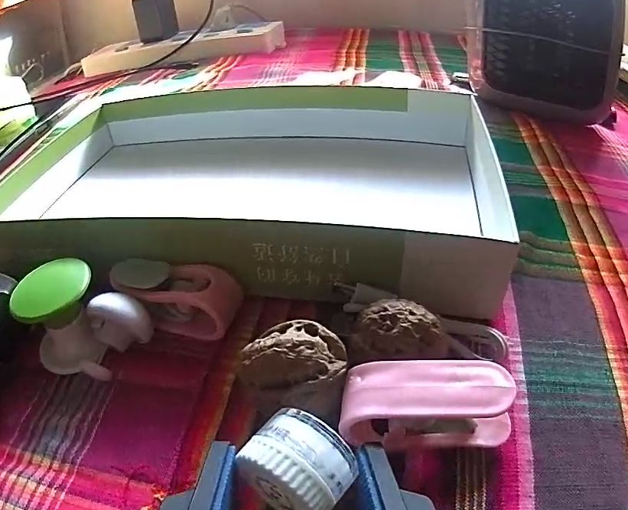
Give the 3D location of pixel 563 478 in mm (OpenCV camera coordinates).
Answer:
(74, 61, 112)

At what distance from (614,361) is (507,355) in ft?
0.149

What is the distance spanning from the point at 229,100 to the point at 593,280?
0.225 metres

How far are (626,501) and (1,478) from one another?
0.652ft

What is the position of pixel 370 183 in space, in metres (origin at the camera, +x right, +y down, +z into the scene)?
(0.029, -0.037, 0.238)

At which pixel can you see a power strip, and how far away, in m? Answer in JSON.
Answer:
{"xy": [239, 40], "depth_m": 0.486}

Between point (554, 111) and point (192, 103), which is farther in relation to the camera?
point (554, 111)

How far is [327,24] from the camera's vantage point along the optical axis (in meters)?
0.590

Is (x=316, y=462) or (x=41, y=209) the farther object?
(x=41, y=209)

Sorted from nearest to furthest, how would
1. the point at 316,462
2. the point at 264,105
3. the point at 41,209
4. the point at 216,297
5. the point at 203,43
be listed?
the point at 316,462 < the point at 216,297 < the point at 41,209 < the point at 264,105 < the point at 203,43

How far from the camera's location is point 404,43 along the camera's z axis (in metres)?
0.517

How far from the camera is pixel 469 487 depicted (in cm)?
11.4

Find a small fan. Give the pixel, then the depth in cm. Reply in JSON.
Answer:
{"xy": [551, 32], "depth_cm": 27.5}

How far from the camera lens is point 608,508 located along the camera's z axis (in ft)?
0.334

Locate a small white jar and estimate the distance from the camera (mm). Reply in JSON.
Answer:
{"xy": [295, 479], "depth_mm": 96}

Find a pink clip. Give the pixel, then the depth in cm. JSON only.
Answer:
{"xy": [429, 399], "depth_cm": 11.3}

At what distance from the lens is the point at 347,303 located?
0.159 meters

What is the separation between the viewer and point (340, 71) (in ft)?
1.344

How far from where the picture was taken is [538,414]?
131mm

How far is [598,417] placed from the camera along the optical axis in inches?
4.99
